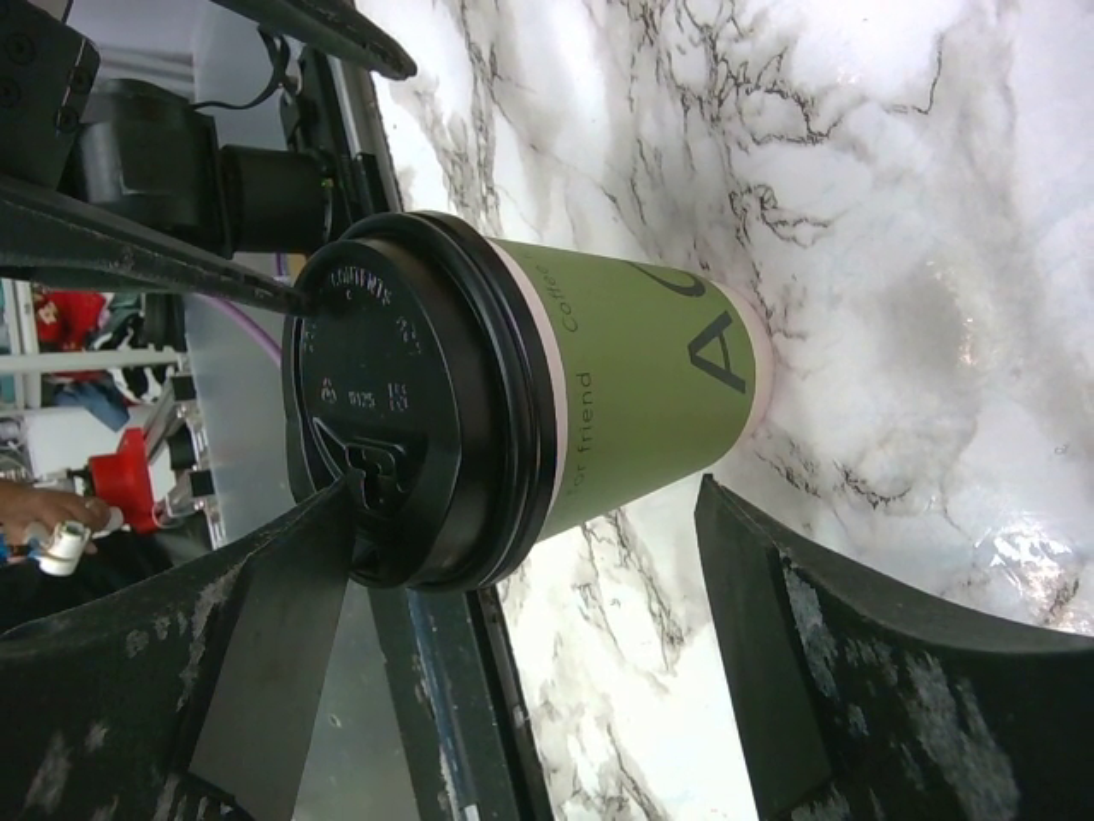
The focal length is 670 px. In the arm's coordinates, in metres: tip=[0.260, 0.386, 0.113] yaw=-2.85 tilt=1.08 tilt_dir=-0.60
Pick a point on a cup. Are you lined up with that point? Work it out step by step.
Cup: at (496, 392)
Going straight down, the gripper lands at: (524, 502)
Gap right in the image ~ 0.011 m (measured parallel to the ground, though from here the point appears left of the landing spot)
Gap up in the image ~ 0.027 m
Image right, in the arm's axes = (cos(yaw), sin(yaw)) = (cos(-2.85), sin(-2.85)) = (-0.958, -0.287)
Image up, in the arm's axes = (-sin(yaw), cos(yaw)) = (0.287, -0.958)
Move = gap right * image right + gap up * image up = 0.011 * (-0.958, -0.287) + 0.027 * (0.287, -0.958) = (-0.003, -0.029) m
Target = tip + move = (0.260, 0.386) + (-0.003, -0.029) = (0.257, 0.357) m
Distance to move = sqrt((-0.003)**2 + (-0.029)**2) = 0.029 m
Lined up (within 0.02 m)? 0.029 >= 0.02, so no
